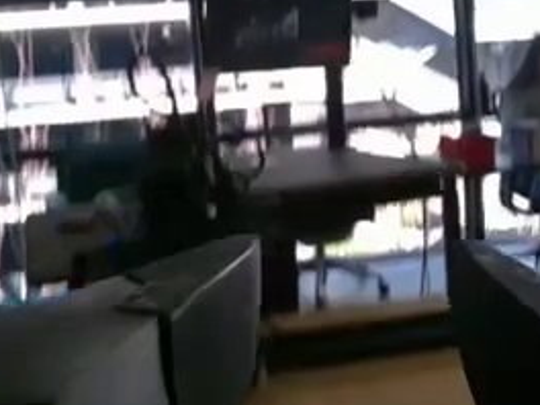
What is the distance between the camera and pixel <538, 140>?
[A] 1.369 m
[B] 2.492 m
[B]
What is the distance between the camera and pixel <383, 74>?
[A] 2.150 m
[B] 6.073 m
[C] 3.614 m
[C]
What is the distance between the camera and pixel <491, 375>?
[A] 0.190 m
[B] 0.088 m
[B]
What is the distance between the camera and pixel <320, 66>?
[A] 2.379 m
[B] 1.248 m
[B]
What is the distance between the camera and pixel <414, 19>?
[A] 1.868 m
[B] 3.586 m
[B]
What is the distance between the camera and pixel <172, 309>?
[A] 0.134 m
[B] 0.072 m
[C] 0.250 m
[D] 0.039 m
[B]
